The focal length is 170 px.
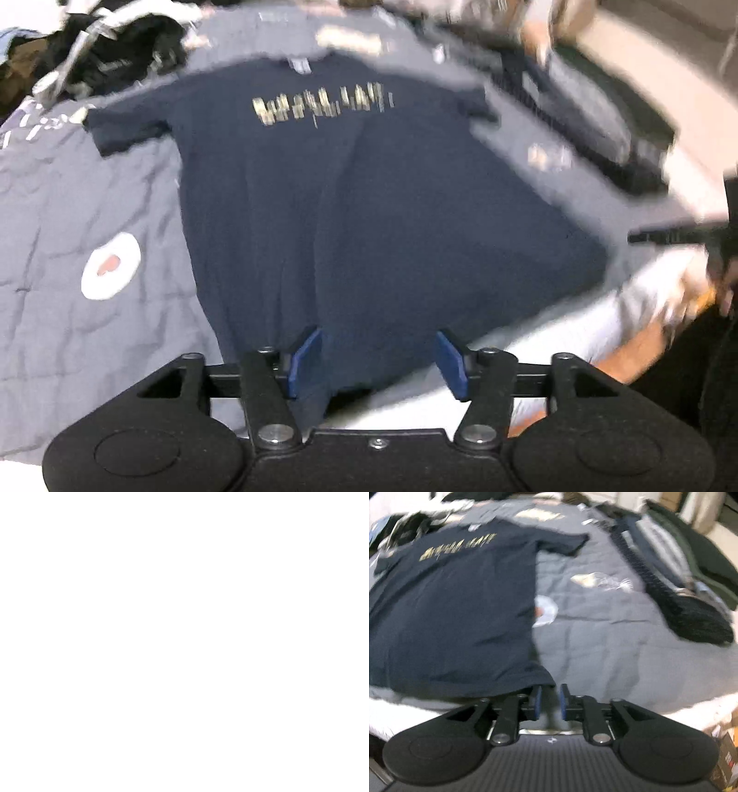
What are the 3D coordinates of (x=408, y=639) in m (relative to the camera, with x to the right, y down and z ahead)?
(-0.230, -0.011, 0.203)

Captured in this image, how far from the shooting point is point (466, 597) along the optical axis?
26.5cm

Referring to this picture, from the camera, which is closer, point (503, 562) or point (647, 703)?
point (647, 703)

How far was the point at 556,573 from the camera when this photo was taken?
1.132 feet

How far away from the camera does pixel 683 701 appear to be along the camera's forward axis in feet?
0.65

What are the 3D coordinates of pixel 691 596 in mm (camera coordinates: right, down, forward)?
(274, -98, 239)

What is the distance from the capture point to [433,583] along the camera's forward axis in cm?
28.4

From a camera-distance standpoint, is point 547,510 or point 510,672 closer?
point 510,672

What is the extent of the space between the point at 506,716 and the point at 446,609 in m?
0.25

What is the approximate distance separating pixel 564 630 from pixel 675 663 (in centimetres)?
20.1

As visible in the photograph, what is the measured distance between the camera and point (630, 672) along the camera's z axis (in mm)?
218

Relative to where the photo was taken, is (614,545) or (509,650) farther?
(614,545)

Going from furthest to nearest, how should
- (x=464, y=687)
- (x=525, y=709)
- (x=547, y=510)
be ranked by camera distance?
(x=547, y=510) > (x=464, y=687) > (x=525, y=709)

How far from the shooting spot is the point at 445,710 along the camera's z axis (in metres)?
0.17

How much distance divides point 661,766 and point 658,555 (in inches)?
17.25

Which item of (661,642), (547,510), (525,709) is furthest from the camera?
(547,510)

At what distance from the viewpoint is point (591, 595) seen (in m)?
0.31

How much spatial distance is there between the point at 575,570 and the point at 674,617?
0.24 m

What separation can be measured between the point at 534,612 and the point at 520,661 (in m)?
0.09

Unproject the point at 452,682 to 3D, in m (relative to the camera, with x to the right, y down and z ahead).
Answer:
(-0.122, 0.045, 0.185)

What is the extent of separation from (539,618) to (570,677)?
10.7cm

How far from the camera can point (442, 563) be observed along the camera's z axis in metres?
0.33

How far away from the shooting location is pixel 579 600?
0.30 metres
